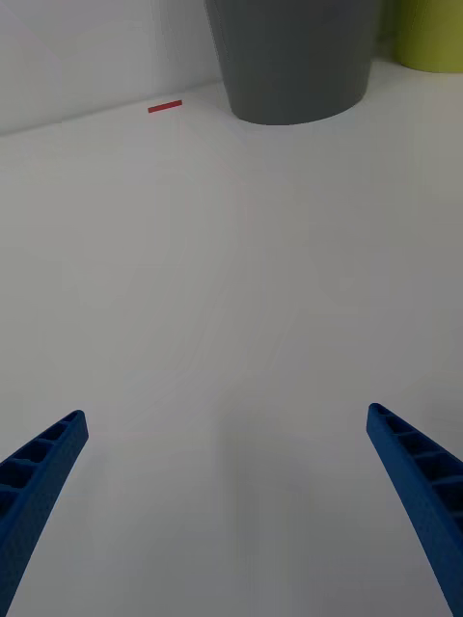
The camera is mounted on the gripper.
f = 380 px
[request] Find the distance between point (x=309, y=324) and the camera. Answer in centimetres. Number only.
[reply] 22.1
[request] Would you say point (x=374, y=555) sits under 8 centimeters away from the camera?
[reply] No
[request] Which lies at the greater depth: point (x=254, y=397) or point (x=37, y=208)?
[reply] point (x=37, y=208)
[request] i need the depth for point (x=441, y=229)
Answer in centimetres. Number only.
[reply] 25.4
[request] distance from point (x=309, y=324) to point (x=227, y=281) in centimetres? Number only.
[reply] 6.6
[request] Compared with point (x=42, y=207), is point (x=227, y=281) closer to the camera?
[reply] Yes
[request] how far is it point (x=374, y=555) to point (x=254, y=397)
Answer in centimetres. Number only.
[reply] 8.4
